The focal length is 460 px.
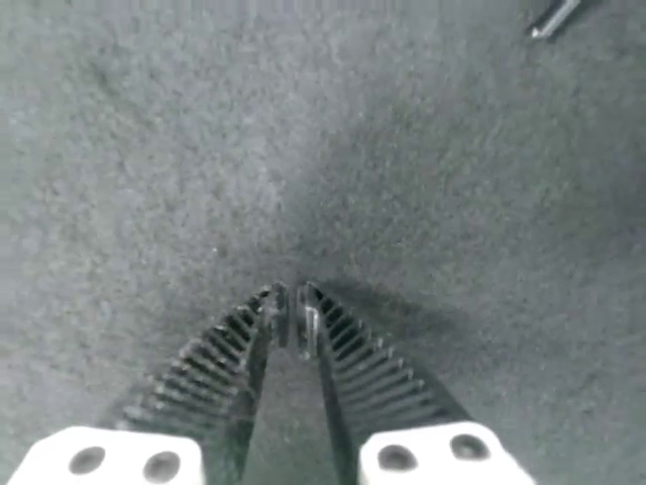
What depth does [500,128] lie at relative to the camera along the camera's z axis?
0.342 ft

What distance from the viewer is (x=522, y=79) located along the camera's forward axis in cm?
10.0

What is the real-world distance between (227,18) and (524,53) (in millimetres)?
64

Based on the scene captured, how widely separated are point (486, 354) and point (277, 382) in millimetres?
59

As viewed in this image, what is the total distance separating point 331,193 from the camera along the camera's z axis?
0.370ft

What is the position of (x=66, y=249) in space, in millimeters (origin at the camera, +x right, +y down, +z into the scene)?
(-67, 3, 124)

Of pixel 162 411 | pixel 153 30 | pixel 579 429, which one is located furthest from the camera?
pixel 579 429

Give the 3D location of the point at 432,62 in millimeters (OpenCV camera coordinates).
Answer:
(25, -38, 100)

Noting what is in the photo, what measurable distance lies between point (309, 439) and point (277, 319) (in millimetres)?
52

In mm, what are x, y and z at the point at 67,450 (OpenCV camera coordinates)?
(-39, 33, 72)

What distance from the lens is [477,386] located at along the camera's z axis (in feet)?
0.434

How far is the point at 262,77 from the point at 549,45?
0.202 feet

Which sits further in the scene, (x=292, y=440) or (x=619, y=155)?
(x=292, y=440)

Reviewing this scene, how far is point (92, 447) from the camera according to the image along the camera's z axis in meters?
0.071

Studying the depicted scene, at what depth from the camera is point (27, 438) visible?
148mm

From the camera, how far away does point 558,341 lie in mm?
126

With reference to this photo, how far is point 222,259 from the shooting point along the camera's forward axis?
0.395 ft

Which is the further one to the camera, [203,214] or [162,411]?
[203,214]

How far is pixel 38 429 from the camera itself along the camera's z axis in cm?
14.5

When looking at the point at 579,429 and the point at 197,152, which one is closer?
the point at 197,152

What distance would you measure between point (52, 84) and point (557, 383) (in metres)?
0.153

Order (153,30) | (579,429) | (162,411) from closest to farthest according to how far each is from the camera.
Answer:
(162,411)
(153,30)
(579,429)

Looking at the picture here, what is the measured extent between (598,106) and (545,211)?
0.026 metres
